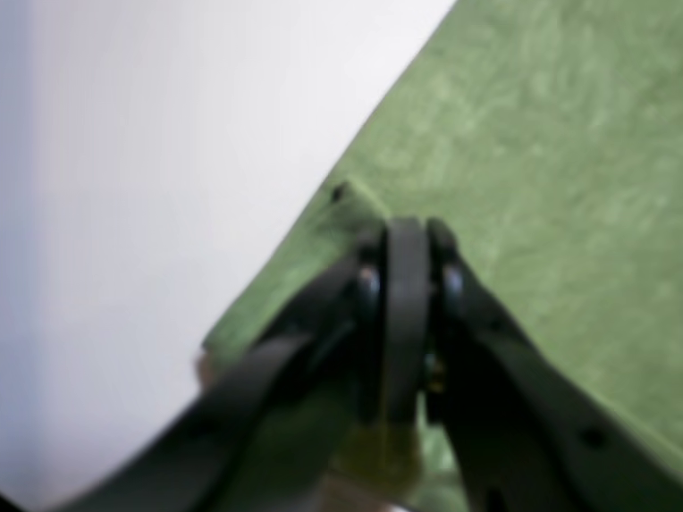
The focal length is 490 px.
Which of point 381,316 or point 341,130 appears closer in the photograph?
point 381,316

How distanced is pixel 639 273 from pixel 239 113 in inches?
4.81

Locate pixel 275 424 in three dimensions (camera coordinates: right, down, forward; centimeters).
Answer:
(-0.9, 2.4, 6.8)

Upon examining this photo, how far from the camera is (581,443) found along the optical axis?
0.189 feet

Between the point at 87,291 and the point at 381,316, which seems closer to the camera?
the point at 381,316

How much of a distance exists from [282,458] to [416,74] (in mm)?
113

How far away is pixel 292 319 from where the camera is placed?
8.9cm

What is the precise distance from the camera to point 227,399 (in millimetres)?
68

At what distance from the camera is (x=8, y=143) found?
0.478 feet

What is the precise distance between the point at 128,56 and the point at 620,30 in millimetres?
143

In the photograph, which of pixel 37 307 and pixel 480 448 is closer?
pixel 480 448

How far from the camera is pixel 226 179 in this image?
140 millimetres

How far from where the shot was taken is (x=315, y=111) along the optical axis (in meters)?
0.14

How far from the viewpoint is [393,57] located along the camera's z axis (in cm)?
14.0

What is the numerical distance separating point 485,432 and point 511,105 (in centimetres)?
9.9

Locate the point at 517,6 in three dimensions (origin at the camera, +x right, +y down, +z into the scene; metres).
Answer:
(0.052, -0.074, 0.142)

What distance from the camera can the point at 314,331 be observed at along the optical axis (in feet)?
0.28

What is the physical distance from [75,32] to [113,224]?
0.06 meters

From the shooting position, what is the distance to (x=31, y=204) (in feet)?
0.47

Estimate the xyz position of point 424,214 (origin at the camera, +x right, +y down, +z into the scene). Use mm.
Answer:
(24, -12, 137)

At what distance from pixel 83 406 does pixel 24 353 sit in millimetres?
21
